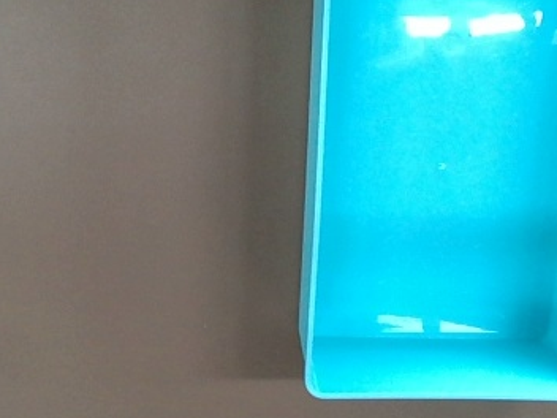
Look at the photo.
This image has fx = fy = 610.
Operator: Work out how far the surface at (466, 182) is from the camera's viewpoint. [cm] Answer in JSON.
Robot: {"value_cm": 54.0}
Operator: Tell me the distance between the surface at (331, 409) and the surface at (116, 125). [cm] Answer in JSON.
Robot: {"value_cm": 31.8}
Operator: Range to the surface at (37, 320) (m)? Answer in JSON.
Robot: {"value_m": 0.518}
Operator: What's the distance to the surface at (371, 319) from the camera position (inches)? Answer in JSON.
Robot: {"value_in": 21.7}
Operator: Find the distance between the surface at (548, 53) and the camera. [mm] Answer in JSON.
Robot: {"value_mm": 530}
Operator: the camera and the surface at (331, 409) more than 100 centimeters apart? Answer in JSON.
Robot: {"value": false}
